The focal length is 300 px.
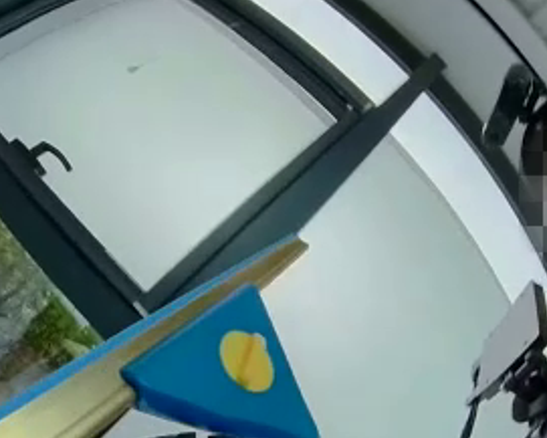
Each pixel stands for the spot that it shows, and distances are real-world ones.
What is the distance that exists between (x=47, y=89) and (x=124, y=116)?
9.28 inches

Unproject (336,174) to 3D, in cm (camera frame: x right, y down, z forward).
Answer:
(14.6, -10.5, 73.4)

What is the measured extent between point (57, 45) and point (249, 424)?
1063 mm

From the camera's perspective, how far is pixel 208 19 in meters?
0.95

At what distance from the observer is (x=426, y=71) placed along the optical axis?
111.3 cm

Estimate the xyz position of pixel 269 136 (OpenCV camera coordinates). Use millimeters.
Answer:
(-8, -221, 831)

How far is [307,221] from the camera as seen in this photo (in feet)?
2.17

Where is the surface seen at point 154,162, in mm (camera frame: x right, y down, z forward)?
(-273, -141, 690)

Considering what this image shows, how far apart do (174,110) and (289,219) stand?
0.42 meters

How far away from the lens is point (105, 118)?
69.4cm

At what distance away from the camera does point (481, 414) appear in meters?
0.72

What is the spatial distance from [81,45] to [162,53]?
0.785ft

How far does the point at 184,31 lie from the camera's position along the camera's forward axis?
892mm

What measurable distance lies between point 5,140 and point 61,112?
17.0 centimetres

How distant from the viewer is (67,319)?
0.49 metres

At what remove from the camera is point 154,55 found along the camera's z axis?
2.681 feet

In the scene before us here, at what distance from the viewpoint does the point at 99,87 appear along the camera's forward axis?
2.364 ft

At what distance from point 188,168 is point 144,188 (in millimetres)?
117
